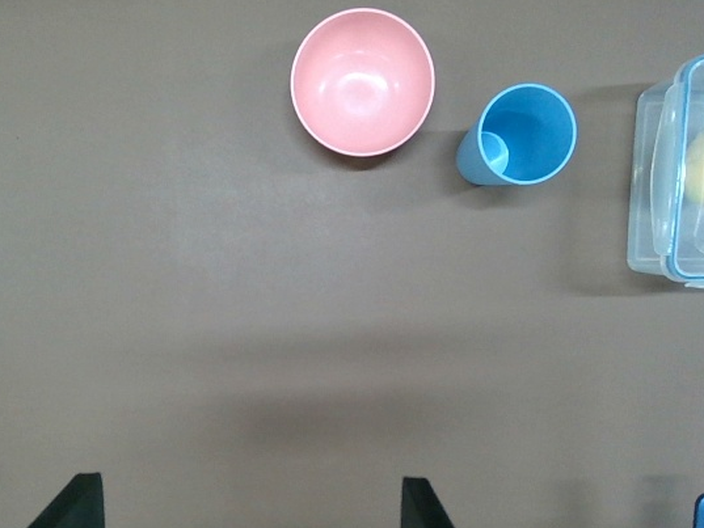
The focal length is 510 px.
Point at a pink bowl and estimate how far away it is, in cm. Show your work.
Location: (361, 77)
Edge pixels: (291, 82), (434, 82)
Apparent span = 434 − 291 = 143 px
Actual span ≈ 13.6 cm
Distance = focal length × actual span ÷ apparent span = 510 × 13.6 ÷ 143 = 48.5 cm
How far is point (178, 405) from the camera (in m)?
0.561
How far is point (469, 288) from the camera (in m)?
0.543
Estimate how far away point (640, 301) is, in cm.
54.0
